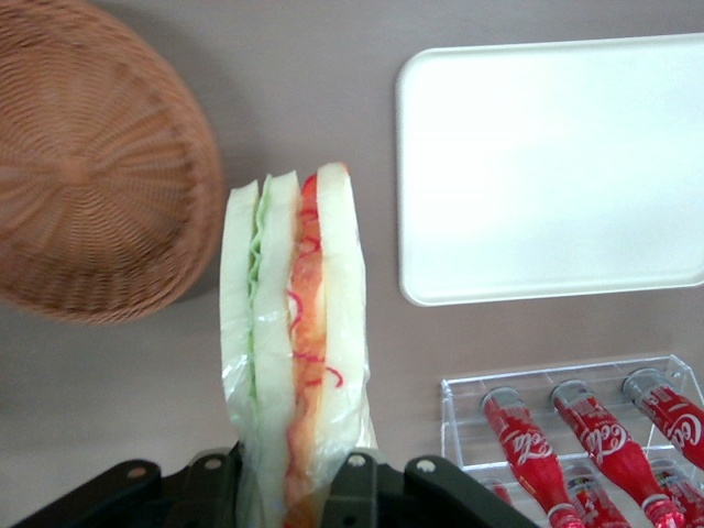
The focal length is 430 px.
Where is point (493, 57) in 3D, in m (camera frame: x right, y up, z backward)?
(0.131, 0.200, -0.401)

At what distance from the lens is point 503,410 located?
528 millimetres

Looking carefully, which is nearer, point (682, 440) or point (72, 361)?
point (682, 440)

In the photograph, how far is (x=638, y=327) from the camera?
531mm

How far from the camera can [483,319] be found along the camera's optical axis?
20.35 inches

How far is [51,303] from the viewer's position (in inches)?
16.94

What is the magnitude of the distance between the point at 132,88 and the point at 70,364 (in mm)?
340

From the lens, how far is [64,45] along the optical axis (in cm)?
36.9

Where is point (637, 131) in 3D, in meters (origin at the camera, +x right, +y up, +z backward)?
(0.289, 0.141, -0.434)

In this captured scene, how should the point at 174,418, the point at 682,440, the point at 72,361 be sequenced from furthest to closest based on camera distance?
the point at 174,418 > the point at 72,361 > the point at 682,440

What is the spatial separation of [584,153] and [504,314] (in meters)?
0.20

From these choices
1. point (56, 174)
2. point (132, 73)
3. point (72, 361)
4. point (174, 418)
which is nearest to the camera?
point (132, 73)

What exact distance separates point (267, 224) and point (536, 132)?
1.250ft

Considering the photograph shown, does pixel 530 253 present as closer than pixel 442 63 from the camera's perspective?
No

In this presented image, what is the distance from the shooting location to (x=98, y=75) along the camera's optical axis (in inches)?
14.87

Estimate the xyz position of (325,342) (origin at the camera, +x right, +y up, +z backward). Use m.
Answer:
(-0.009, -0.021, -0.121)

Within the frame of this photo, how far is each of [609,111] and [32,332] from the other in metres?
0.68

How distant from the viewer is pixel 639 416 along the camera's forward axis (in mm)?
578

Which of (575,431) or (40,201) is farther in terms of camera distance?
(575,431)

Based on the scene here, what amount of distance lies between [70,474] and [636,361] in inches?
30.49

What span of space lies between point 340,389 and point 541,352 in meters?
0.49

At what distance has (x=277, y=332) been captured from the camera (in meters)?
0.12

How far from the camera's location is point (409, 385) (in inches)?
21.70
